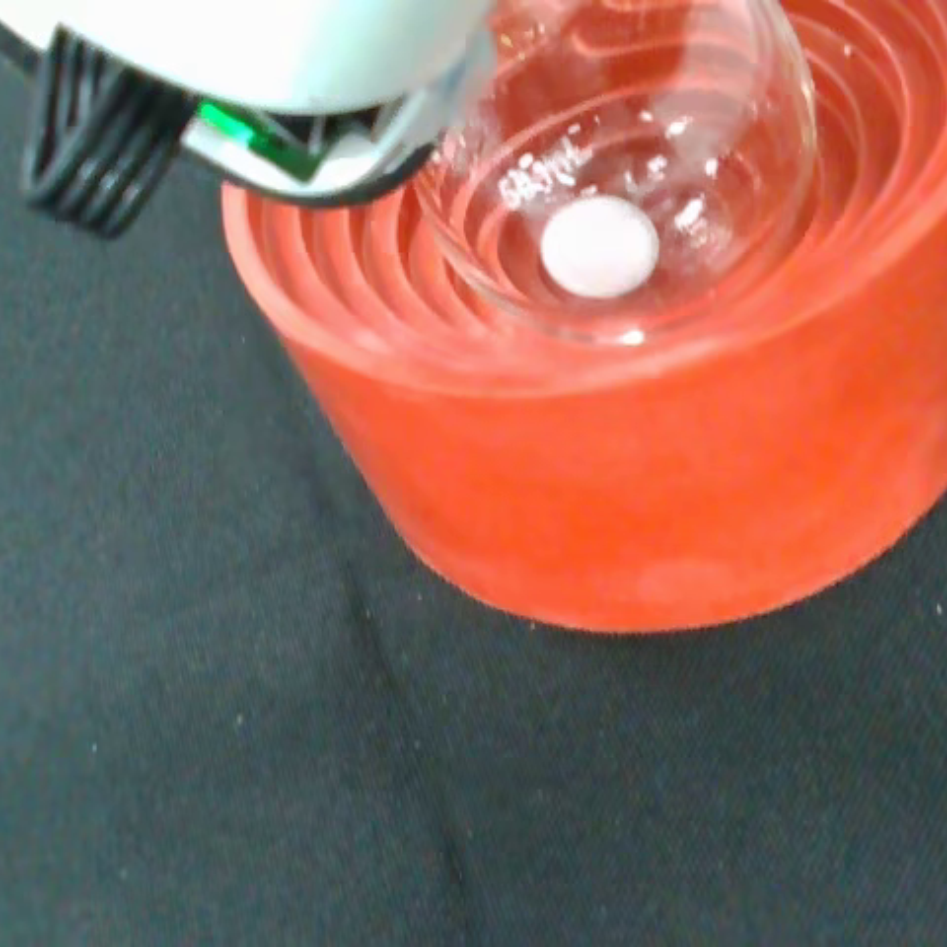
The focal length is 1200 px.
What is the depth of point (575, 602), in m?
0.15
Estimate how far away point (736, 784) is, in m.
0.14
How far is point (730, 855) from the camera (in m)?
0.14
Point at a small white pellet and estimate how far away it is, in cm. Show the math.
Position in the image: (600, 249)
Opposite edges: (539, 247), (657, 247)
Apparent size = 657 - 539 = 118 px
Physical size ≈ 1.4 cm
Depth = focal length · physical size / apparent size = 1200 · 1.4 / 118 = 14.2 cm
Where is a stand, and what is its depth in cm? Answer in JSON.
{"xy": [681, 496], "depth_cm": 13.2}
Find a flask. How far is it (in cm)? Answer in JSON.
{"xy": [626, 180], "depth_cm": 14.6}
